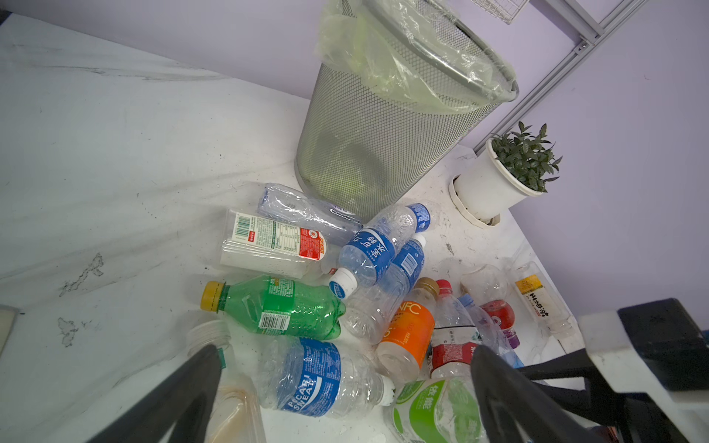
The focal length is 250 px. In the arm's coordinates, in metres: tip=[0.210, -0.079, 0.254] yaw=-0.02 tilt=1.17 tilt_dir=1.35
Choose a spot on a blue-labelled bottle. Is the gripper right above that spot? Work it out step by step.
Blue-labelled bottle: pixel (314, 379)
Going straight down, the gripper lands at: (257, 401)
Gap right in the picture ≈ 0.049 m
Gap up in the picture ≈ 0.017 m
Picture right, in the arm's axes = (cos(yaw), sin(yaw)) = (cos(-0.02), sin(-0.02)) = (1.000, -0.020)
Picture up, in the arm's axes = (-sin(yaw), cos(yaw)) = (0.020, 1.000)
Move = gap right · picture right + gap up · picture up = 0.049 · (1.000, -0.020) + 0.017 · (0.020, 1.000) = (0.049, 0.016) m
Target = tip + move = (0.210, -0.079) + (0.049, 0.016) = (0.259, -0.063) m
Distance to move = √(0.049² + 0.016²) = 0.052 m
Lined up (within 0.02 m)? 0.052 ≥ 0.02, so no
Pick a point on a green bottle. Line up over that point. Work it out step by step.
Green bottle: pixel (280, 306)
Going straight down, the gripper lands at: (257, 401)
Gap right in the picture ≈ 0.005 m
Gap up in the picture ≈ 0.080 m
Picture right, in the arm's axes = (cos(yaw), sin(yaw)) = (cos(-0.02), sin(-0.02)) = (1.000, -0.020)
Picture up, in the arm's axes = (-sin(yaw), cos(yaw)) = (0.020, 1.000)
Move = gap right · picture right + gap up · picture up = 0.005 · (1.000, -0.020) + 0.080 · (0.020, 1.000) = (0.007, 0.080) m
Target = tip + move = (0.210, -0.079) + (0.007, 0.080) = (0.217, 0.001) m
Distance to move = √(0.007² + 0.080²) = 0.080 m
Already lined up (within 0.02 m)? 0.080 ≥ 0.02, so no
